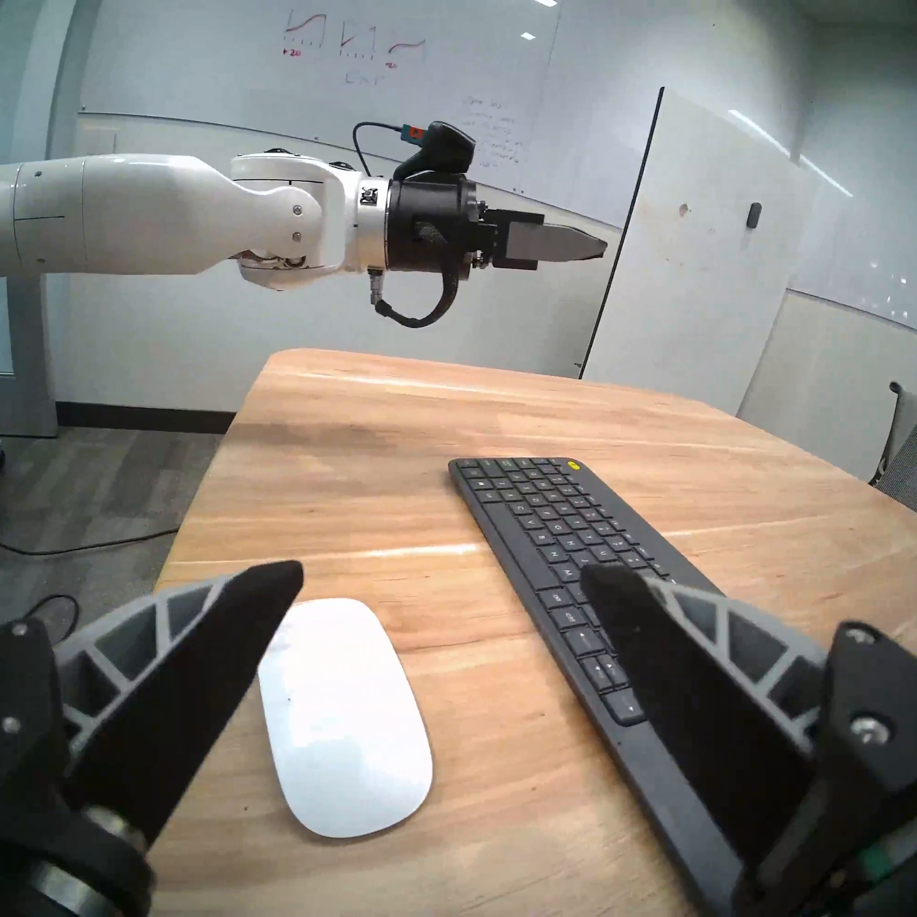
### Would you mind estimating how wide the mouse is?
5.8 cm or so.

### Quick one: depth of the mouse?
About 16.1 cm from the camera.

